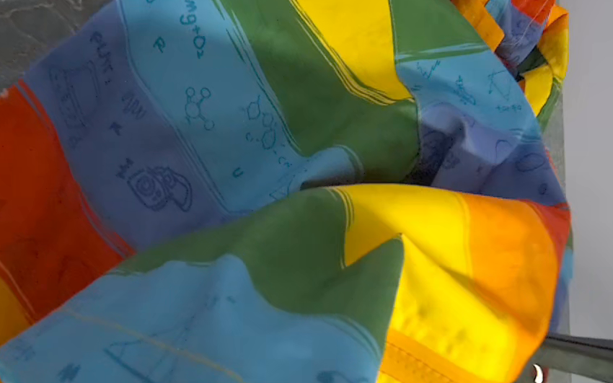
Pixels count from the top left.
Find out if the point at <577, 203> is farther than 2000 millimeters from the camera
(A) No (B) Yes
A
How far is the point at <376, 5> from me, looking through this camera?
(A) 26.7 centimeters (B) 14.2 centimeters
A
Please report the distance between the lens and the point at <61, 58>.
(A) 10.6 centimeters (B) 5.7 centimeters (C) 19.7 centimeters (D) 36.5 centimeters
C
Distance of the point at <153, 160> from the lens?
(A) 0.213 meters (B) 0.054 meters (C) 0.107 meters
A
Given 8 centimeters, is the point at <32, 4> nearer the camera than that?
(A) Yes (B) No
B
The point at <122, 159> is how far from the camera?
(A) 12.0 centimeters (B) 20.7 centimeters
B
